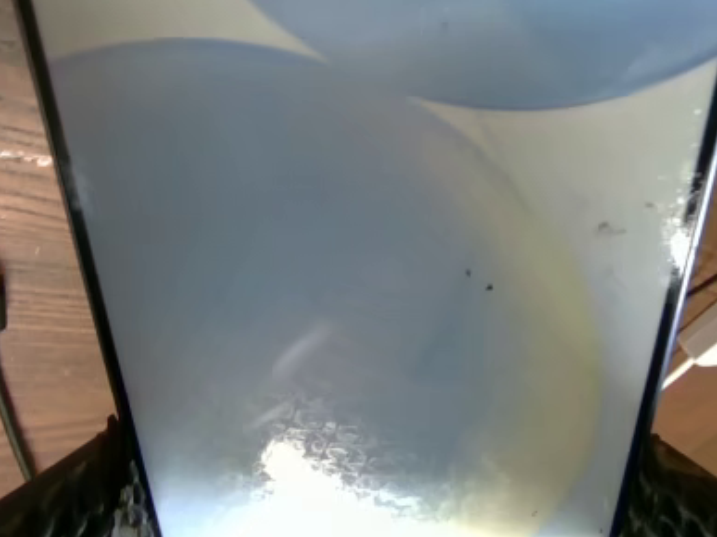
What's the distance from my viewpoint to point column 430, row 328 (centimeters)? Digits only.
7
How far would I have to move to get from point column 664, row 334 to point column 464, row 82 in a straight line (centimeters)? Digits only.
4
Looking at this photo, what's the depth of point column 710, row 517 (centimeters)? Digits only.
7
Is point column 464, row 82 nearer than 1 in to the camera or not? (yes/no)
No.
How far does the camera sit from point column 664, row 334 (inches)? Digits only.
3
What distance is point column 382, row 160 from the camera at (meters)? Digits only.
0.07
